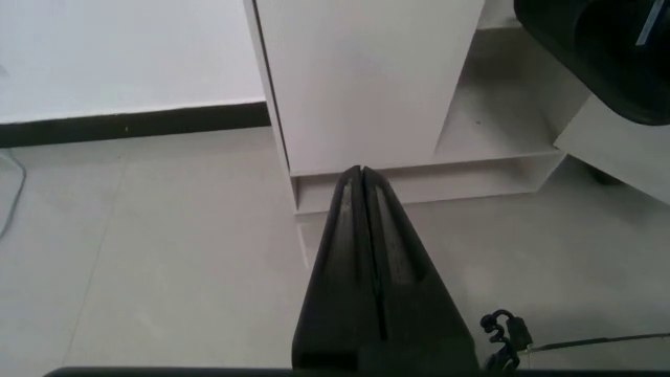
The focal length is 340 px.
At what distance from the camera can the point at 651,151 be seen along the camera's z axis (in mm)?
432

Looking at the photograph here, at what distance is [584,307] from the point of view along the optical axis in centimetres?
51.3

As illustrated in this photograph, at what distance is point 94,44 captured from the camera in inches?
21.65

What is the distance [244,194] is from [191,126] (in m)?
0.195

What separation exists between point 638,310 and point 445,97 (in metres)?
0.449

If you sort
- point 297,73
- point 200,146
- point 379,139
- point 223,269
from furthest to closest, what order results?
point 200,146 > point 223,269 > point 379,139 > point 297,73

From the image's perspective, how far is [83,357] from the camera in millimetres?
484

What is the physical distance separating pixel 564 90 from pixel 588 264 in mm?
283

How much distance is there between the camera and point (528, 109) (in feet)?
1.795

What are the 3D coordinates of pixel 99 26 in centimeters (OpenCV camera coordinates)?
(-35.6, -25.8, 52.9)

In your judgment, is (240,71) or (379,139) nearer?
(379,139)

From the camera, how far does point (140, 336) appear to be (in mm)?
497

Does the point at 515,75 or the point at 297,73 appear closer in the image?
the point at 297,73

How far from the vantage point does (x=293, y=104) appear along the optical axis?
39.4 centimetres

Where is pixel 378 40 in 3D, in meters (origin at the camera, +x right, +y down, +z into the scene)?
(0.048, -0.153, 0.341)

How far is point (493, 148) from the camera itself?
514mm

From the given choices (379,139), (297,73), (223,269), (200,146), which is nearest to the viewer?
(297,73)

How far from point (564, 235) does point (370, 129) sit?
405 millimetres

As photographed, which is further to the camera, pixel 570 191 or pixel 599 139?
pixel 570 191

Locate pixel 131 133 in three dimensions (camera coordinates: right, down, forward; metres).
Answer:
(-0.398, -0.120, 0.687)

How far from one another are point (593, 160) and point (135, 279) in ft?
2.337

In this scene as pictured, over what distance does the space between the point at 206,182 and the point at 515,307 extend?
1.833 ft

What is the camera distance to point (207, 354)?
0.484 meters
